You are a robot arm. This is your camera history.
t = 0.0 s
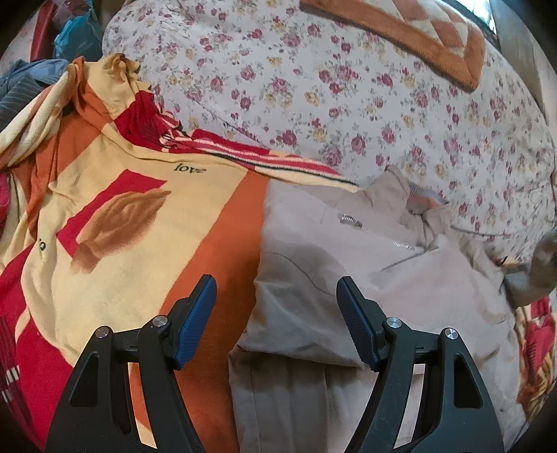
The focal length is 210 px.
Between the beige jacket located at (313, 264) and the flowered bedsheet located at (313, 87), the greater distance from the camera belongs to the flowered bedsheet.
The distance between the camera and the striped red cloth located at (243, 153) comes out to 12.2 inches.
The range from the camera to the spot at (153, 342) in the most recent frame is 2.4 inches.
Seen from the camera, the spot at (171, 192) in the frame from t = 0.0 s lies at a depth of 8.6 inches.
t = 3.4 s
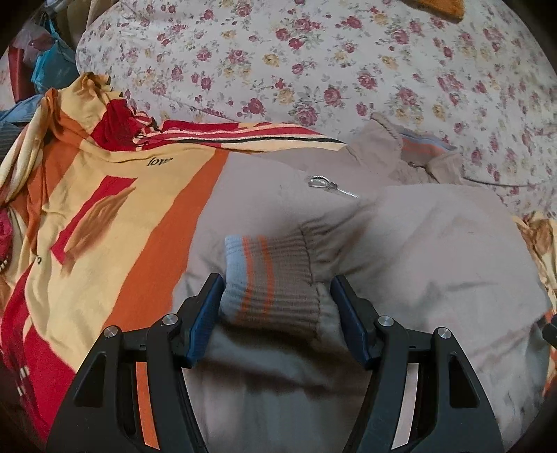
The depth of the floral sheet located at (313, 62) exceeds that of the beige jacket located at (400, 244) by 4.1 inches.
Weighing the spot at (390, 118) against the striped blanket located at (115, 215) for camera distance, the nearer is the striped blanket located at (115, 215).
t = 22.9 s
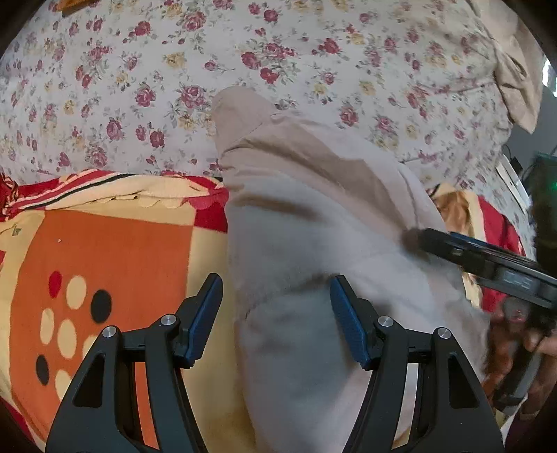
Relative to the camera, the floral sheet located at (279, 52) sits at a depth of 7.8 inches.
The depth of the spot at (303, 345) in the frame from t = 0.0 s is 4.4 inches.
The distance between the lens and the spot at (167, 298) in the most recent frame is 6.5 inches.
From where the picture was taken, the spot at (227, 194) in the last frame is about 10.1 inches away.
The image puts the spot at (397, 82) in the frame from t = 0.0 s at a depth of 10.6 inches.
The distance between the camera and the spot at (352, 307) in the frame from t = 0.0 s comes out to 3.5 inches.
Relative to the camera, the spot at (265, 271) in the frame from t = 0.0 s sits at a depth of 5.9 inches.
